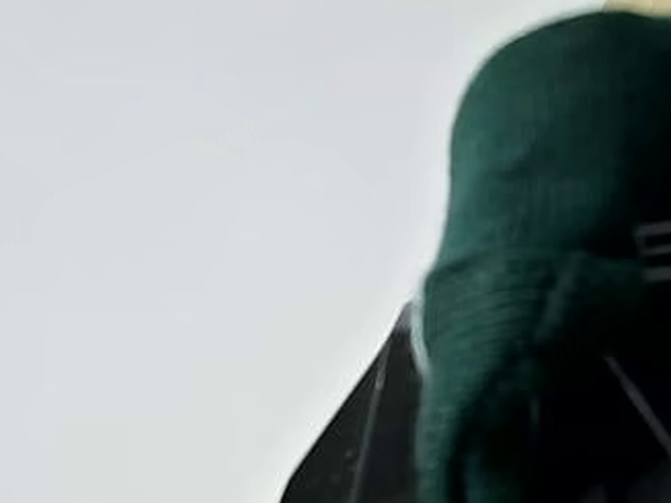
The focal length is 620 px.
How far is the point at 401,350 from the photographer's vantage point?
6.6 cm

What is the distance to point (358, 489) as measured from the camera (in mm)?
58

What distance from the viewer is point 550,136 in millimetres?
60

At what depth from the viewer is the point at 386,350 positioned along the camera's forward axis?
6.7cm

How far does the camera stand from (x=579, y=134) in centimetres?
6.0

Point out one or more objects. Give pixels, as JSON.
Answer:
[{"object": "green hem", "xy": [518, 319]}]

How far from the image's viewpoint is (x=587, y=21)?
0.066 meters

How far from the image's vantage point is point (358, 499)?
5.7 cm

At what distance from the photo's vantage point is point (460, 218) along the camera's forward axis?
6.3cm
